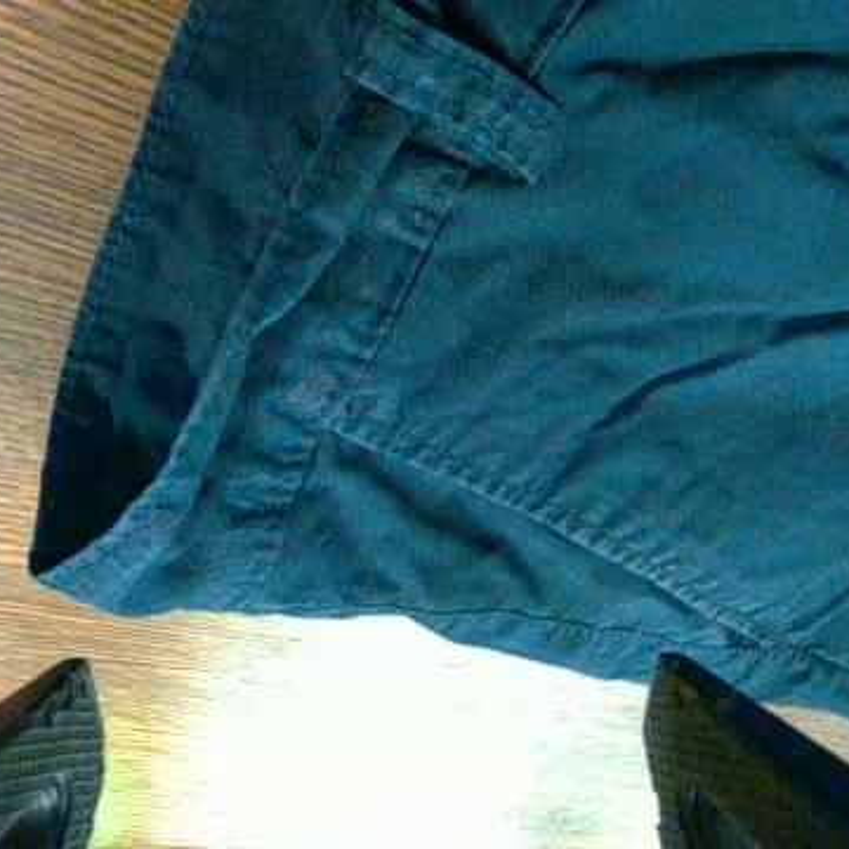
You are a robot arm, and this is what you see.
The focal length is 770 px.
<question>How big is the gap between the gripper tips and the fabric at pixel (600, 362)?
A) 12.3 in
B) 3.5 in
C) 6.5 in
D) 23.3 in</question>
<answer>B</answer>
